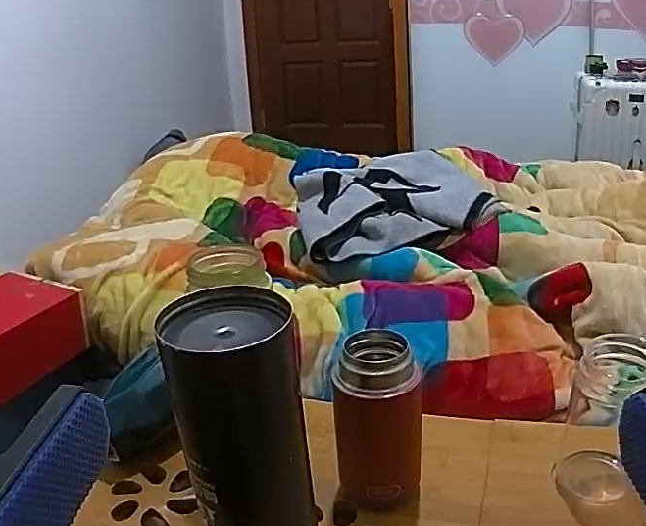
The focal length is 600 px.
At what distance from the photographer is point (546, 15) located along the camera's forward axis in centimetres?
202.5

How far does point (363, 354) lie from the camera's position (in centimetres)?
39.0

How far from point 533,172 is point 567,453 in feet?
3.357

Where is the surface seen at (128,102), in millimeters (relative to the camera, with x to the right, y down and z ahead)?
(-772, -620, 2249)

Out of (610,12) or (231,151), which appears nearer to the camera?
(231,151)

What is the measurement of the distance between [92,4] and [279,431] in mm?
2113

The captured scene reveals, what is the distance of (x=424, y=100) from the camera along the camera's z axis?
7.598 ft

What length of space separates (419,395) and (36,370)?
55.6 cm

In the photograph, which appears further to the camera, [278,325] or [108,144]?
[108,144]

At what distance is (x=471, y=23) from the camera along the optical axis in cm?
213.2

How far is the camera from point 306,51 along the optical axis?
9.712ft

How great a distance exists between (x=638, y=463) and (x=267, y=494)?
0.700 ft

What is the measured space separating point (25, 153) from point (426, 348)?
152.9 cm

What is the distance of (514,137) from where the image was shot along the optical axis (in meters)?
2.260

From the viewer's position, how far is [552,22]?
2.027 meters

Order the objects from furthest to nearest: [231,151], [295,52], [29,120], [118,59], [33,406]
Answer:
[295,52], [118,59], [29,120], [231,151], [33,406]

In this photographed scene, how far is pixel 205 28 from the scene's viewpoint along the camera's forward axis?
277.7 centimetres

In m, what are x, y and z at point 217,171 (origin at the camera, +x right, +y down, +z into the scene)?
(-0.226, -0.193, 1.268)

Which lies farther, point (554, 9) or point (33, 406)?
point (554, 9)

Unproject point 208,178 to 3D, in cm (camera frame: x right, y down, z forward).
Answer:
(-24.2, -17.6, 125.5)

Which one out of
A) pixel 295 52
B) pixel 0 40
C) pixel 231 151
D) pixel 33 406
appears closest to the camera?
pixel 33 406

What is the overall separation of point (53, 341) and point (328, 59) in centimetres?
249.4

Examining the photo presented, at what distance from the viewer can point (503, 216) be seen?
97.0 cm
